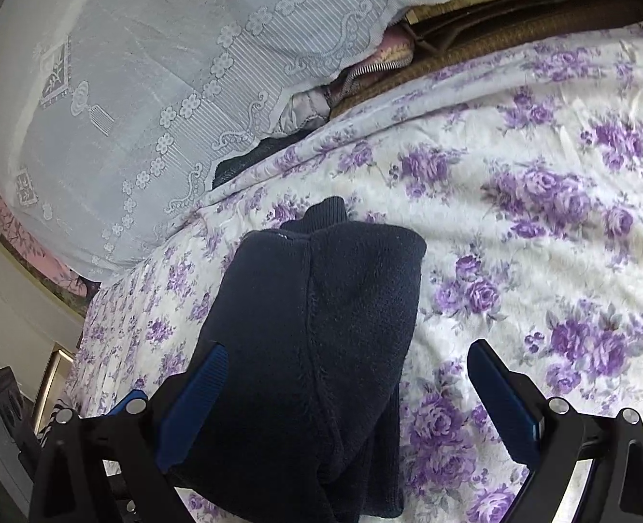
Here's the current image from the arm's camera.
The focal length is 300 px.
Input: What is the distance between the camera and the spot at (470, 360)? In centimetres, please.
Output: 10 centimetres
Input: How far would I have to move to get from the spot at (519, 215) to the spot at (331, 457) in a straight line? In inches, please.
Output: 7 inches
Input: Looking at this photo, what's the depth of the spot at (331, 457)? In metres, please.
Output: 0.10 metres
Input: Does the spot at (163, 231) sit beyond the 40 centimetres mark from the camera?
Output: Yep
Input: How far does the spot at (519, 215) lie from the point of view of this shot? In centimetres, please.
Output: 15 centimetres
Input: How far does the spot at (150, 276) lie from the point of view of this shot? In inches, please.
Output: 21 inches
